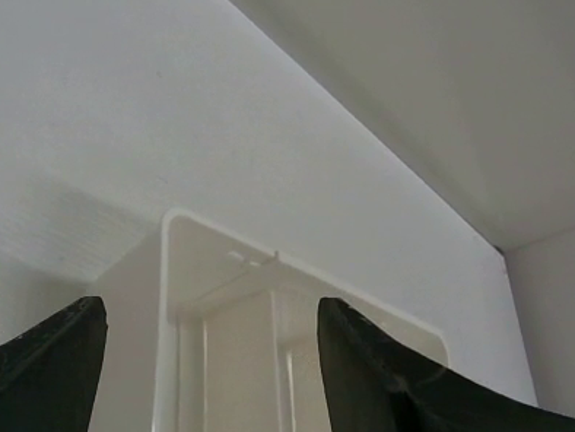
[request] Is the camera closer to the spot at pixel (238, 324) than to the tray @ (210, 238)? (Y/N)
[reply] N.
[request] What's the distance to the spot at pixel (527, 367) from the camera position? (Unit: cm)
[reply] Approximately 86.3 centimetres.
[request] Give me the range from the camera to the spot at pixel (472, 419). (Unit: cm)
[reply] 7.1 centimetres, roughly.
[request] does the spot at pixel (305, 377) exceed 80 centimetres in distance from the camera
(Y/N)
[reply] N.
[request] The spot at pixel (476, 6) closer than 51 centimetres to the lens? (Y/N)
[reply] N.
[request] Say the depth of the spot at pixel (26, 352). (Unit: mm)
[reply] It's about 98 millimetres away.
